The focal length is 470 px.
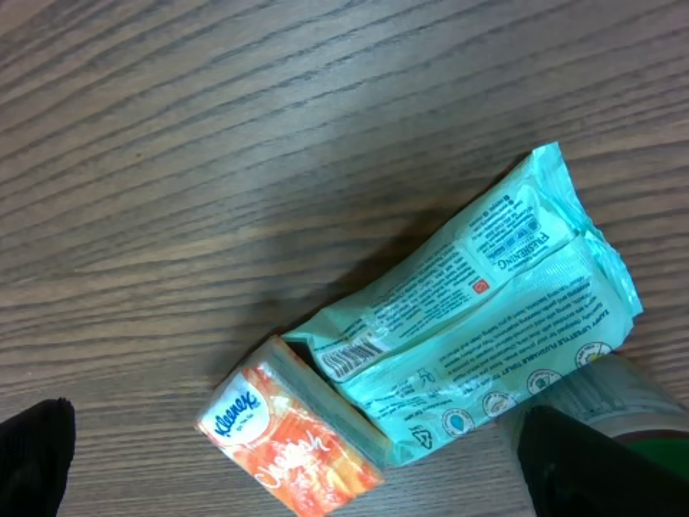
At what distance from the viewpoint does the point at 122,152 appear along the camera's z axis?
193 millimetres

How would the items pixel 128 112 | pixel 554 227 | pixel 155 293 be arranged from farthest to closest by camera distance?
pixel 155 293, pixel 128 112, pixel 554 227

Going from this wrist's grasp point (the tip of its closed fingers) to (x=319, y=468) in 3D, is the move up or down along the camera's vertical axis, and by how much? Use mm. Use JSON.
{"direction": "down", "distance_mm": 54}

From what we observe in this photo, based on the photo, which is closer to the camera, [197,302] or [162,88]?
[162,88]

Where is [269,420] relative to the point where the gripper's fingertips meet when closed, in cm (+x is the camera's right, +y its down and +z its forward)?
(-2.2, 3.3, 9.7)

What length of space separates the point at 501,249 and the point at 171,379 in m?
0.16

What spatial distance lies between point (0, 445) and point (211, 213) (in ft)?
0.46

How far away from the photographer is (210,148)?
19.1 centimetres

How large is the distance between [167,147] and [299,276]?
0.08m

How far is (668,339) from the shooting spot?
20.6cm

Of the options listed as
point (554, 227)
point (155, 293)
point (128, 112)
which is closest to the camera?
point (554, 227)

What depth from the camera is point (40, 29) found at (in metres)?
0.18

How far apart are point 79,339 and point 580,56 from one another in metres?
0.25

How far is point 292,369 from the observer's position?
0.19 metres

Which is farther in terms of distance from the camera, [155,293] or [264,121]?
[155,293]

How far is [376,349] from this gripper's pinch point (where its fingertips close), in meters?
0.10

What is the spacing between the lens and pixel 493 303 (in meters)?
0.18

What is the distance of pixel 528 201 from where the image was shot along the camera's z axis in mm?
168

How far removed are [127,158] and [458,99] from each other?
0.14 meters

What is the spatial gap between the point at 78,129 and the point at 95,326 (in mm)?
93

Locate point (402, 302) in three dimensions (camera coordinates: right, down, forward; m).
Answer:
(0.022, 0.017, 0.184)

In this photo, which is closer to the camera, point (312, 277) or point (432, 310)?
point (432, 310)

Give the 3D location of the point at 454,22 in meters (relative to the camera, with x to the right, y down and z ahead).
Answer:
(0.040, -0.087, 0.175)

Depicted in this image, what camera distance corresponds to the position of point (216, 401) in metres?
0.20

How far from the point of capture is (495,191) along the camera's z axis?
0.17 m

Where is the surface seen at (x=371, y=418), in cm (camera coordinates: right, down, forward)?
(1.1, 6.9, 20.4)

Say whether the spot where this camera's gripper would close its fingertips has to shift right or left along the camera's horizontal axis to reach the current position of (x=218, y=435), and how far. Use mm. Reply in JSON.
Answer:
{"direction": "left", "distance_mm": 45}
